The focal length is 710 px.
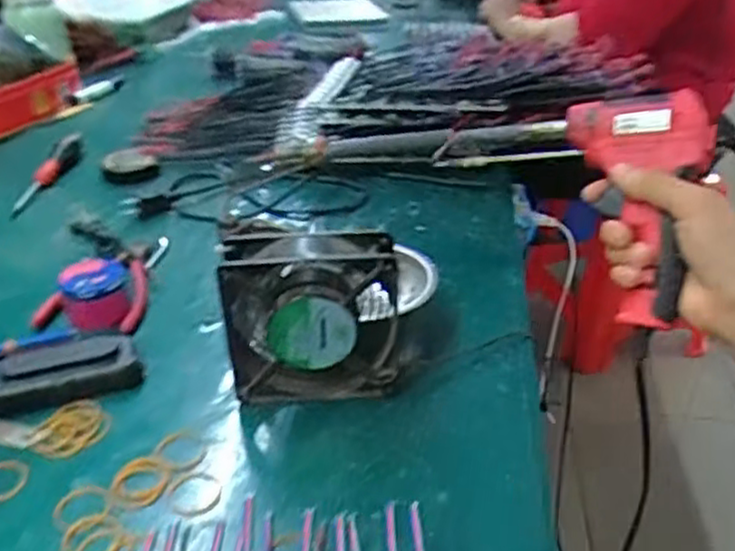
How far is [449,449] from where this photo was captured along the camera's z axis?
482mm

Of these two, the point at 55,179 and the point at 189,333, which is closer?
the point at 189,333

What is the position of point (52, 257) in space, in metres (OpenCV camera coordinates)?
(-0.310, -0.017, 0.701)

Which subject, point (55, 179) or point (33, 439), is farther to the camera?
point (55, 179)

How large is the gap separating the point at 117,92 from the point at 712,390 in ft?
3.61

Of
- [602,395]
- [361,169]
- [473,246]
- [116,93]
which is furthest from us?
[602,395]

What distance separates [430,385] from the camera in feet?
1.76

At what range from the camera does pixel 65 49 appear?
1044mm

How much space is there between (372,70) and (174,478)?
1.928 ft

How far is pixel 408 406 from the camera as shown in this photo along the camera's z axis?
0.52 metres

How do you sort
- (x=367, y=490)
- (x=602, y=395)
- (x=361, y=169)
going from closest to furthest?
(x=367, y=490) < (x=361, y=169) < (x=602, y=395)

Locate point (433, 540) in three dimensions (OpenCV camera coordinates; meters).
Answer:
(0.039, 0.154, 0.414)

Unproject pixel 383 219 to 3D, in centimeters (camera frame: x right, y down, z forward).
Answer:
(1.7, -5.9, 75.9)

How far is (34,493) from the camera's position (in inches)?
17.87

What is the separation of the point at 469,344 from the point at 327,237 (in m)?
0.16

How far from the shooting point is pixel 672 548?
122.7cm

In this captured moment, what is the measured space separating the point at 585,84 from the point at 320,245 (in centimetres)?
46.8

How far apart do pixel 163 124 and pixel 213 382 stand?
49.0 centimetres

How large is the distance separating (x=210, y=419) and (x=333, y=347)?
102 mm

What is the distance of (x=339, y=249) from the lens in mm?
491

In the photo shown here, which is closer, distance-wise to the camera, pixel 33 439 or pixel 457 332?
pixel 33 439

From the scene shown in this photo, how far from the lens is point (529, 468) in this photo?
1.560 ft

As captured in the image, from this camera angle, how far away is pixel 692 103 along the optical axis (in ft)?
1.48
